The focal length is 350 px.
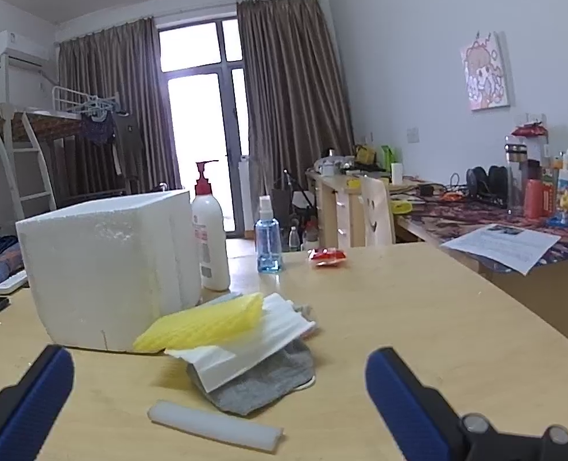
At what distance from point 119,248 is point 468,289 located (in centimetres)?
46.7

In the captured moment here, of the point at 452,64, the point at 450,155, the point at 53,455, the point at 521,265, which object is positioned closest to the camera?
the point at 53,455

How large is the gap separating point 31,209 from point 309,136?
3094mm

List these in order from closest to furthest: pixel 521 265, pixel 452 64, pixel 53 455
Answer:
pixel 53 455
pixel 521 265
pixel 452 64

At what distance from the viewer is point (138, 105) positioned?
11.770 feet

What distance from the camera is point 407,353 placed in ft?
1.085

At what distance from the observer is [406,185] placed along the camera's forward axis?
1852 mm

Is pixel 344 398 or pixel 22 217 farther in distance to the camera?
pixel 22 217

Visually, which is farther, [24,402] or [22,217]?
[22,217]

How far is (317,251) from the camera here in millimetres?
650

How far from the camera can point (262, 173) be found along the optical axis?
3803mm

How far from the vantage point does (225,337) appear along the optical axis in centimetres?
27.6

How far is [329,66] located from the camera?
11.867 feet

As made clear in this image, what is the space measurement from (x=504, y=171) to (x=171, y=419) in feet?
4.275

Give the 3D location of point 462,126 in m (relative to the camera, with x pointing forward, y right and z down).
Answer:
(1.502, 0.884, -0.499)

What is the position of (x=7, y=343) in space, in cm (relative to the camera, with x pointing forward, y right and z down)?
(34.9, -36.7, 15.2)

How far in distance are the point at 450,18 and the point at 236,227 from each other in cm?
324.6

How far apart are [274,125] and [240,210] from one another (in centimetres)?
105.8

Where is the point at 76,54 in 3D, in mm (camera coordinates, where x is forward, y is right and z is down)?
(3412, -2442, -2251)

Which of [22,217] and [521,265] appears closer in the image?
[521,265]

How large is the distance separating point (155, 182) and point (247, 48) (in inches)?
73.48

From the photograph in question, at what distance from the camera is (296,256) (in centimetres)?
68.2

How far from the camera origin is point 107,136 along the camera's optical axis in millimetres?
2850
